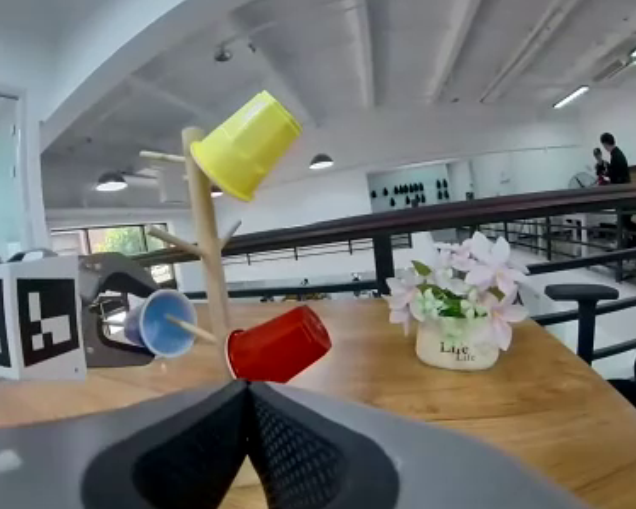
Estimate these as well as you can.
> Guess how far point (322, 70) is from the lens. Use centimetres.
394.9 cm, roughly.
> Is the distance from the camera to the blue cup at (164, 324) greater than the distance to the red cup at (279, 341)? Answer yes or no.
Yes
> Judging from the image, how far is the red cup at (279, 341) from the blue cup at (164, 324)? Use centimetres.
Best guess: 14.1 cm.
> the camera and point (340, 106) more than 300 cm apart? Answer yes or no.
Yes
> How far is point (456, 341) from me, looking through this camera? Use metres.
0.341 m from the camera.
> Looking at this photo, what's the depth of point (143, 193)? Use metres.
4.777 m, roughly.
